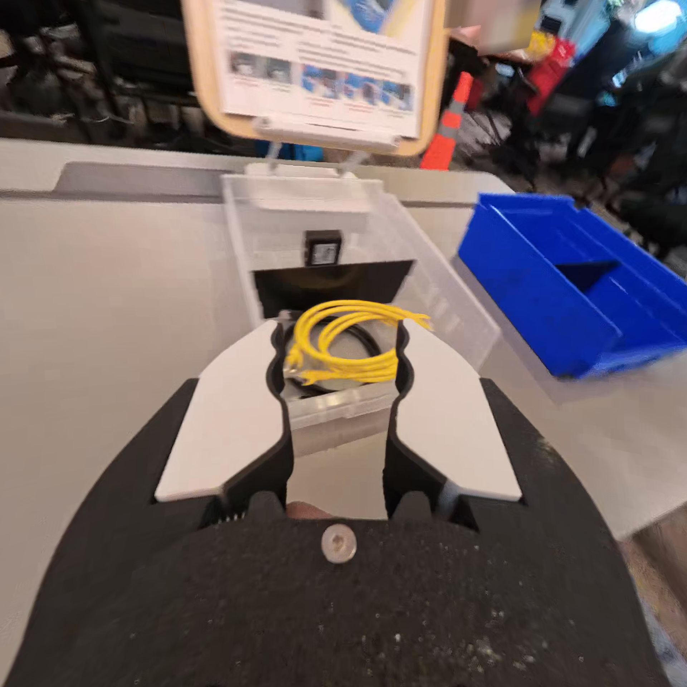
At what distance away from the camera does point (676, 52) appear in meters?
2.048

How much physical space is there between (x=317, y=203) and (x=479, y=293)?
28.7cm

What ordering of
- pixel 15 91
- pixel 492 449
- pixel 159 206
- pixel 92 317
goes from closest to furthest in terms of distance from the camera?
1. pixel 492 449
2. pixel 92 317
3. pixel 159 206
4. pixel 15 91

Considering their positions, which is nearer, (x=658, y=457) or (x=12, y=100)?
(x=658, y=457)

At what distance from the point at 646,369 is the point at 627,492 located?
9.03 inches

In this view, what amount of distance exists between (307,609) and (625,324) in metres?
0.614

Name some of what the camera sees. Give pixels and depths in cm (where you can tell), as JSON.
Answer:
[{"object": "dark divider", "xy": [331, 286], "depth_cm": 34.0}, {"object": "small black box", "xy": [322, 247], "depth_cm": 39.2}, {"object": "clear plastic bin", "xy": [461, 308]}, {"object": "orange cone", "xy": [449, 126], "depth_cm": 172.5}, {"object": "grey table", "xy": [111, 297], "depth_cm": 32.9}, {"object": "yellow cords", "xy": [345, 342]}]

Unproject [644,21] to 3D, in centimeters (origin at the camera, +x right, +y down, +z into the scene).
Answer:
(279.0, -298.2, 267.0)

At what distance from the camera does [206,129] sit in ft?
6.088

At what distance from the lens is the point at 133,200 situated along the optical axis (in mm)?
440

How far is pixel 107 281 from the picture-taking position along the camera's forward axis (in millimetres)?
341

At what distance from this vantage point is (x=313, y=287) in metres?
0.332

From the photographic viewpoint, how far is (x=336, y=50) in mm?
380

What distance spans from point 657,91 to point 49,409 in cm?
387.9

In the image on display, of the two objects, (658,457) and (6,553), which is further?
(658,457)

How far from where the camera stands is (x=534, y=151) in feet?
9.274

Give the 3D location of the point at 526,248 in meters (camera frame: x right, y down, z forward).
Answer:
(0.243, -0.127, 0.384)

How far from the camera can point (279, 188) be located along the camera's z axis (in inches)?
14.45
